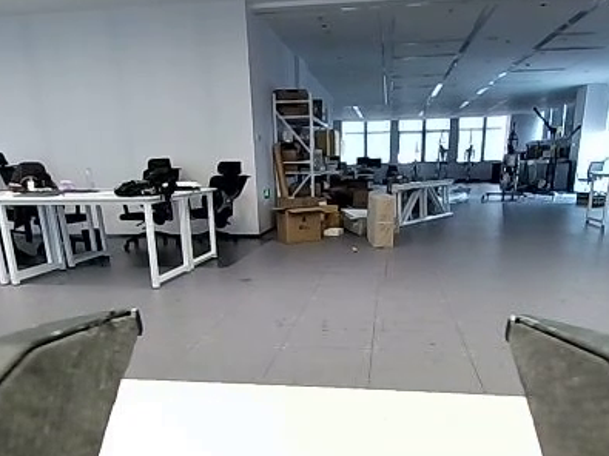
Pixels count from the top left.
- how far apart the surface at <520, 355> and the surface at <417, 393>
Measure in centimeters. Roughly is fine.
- About 36 centimeters.
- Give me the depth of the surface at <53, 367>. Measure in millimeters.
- Depth: 69 millimeters.
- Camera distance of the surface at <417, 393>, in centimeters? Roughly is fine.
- Estimated at 41 centimeters.
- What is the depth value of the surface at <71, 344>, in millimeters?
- I'd estimate 74 millimeters.
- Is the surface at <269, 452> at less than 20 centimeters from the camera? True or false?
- False
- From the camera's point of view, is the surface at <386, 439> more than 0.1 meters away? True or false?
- True
